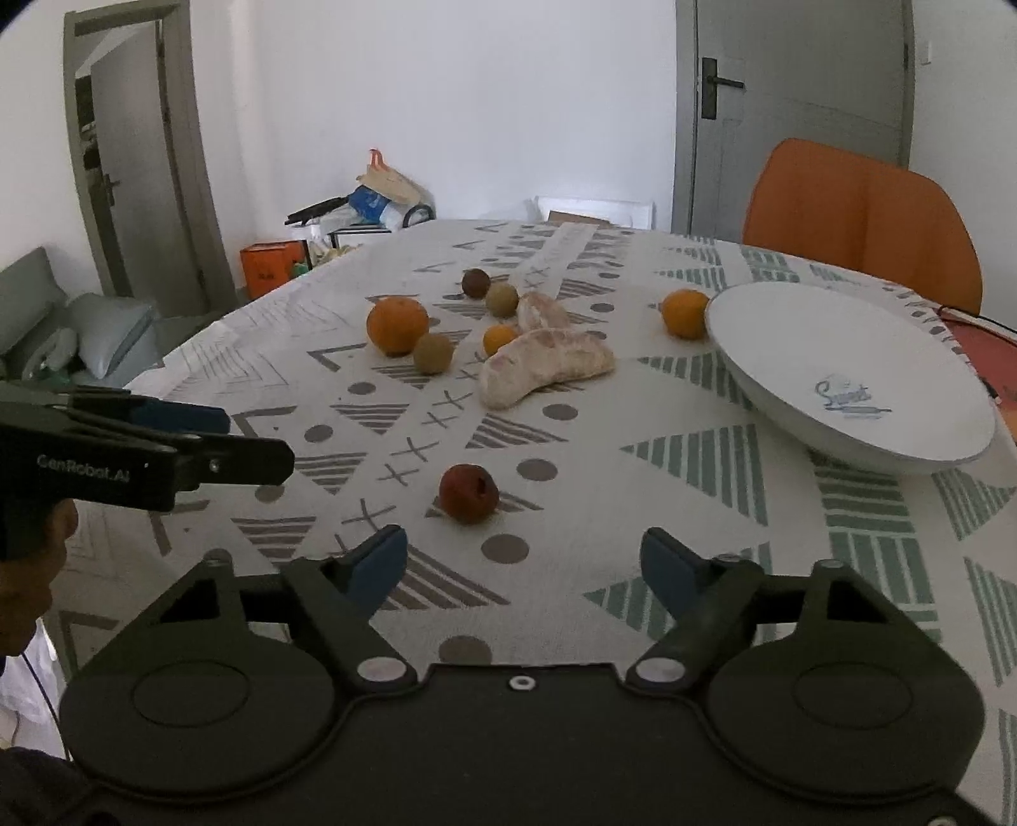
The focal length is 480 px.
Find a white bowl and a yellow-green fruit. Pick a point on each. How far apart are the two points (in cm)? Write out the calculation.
White bowl: at (852, 380), depth: about 27.2 cm
Yellow-green fruit: at (432, 354), depth: about 29.6 cm
Gap across the image: about 28.6 cm
Depth gap = 29.6 - 27.2 = 2.4 cm
Distance = sqrt(gap across the image^2 + depth gap^2) = sqrt(28.6^2 + 2.4^2) = 28.7 cm
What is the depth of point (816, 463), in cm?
21.9
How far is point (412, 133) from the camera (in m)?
1.750
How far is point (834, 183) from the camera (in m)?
0.622
